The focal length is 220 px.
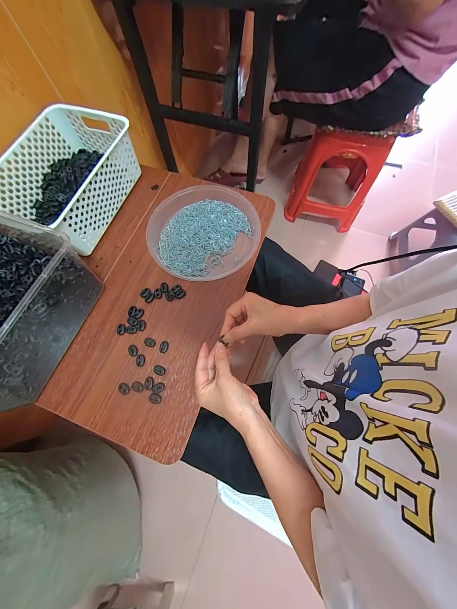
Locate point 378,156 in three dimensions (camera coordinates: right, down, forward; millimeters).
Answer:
(567, -559, 817)

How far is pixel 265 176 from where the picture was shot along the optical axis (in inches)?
48.32

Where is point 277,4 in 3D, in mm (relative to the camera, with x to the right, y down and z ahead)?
(111, -679, 488)

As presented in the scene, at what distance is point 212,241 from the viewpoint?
0.473 metres

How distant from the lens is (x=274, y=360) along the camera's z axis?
22.23 inches

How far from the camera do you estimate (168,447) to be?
357 millimetres

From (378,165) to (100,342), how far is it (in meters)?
1.125

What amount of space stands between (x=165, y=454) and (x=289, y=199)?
1.108 meters

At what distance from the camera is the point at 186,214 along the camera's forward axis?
0.502 metres

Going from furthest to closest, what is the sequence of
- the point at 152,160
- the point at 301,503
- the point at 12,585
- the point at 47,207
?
the point at 152,160 → the point at 47,207 → the point at 12,585 → the point at 301,503

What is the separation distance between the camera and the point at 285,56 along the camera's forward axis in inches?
26.57

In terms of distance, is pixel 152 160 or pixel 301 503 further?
pixel 152 160

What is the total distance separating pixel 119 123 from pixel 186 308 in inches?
16.94

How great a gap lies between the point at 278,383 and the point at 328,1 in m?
0.930

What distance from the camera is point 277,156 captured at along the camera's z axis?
1.320 metres

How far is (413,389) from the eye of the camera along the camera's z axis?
0.187 m

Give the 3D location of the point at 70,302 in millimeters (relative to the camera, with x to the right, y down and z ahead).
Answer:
(-274, -3, 376)

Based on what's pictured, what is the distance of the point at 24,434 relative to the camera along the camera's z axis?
0.746 m

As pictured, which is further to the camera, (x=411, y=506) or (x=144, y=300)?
(x=144, y=300)

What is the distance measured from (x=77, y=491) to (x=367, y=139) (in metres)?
1.303

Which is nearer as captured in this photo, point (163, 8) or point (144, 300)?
point (144, 300)

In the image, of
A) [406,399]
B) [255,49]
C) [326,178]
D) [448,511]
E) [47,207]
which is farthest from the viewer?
[326,178]

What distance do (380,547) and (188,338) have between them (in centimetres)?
34.0
